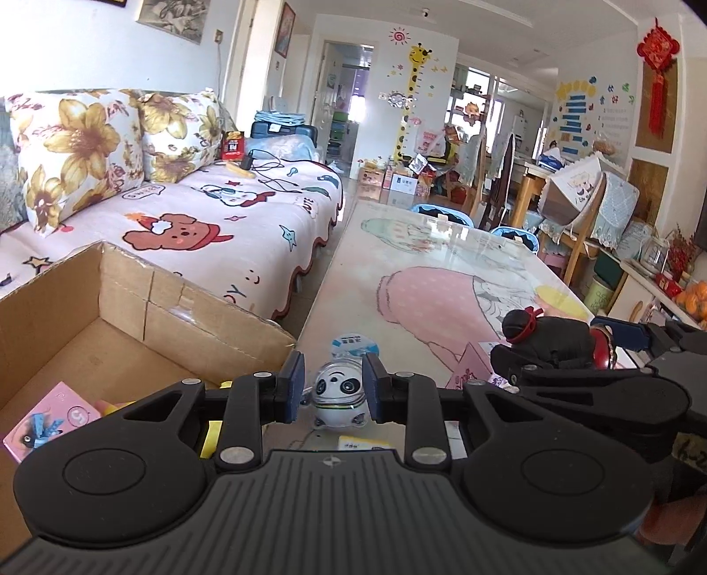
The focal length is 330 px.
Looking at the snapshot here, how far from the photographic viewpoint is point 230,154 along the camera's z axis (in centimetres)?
145.4

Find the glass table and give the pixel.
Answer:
[420, 288]

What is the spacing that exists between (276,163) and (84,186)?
3.319 feet

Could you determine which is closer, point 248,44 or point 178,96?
point 178,96

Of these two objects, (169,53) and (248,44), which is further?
(248,44)

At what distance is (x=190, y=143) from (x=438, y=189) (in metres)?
3.375

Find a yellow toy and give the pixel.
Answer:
[212,434]

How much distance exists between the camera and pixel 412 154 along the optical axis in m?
3.643

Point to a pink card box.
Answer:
(49,420)

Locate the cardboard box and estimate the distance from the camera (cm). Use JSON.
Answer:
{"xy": [133, 305], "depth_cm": 25.7}

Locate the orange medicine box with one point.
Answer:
(363, 442)

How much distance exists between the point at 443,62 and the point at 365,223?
3.688 m

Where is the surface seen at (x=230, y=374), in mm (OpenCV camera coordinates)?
(-88, 79, 258)

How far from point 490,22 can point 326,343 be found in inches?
139.77

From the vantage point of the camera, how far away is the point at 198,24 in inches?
46.72

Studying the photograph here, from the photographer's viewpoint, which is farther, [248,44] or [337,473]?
[248,44]

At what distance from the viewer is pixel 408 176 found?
3586 mm

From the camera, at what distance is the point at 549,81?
3132 mm

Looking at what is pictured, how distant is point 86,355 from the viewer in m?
0.221

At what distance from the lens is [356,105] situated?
4.439m

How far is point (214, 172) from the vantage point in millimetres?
1232

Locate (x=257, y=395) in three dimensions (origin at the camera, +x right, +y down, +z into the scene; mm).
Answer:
(-22, 32, 86)

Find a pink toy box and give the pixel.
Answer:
(473, 376)
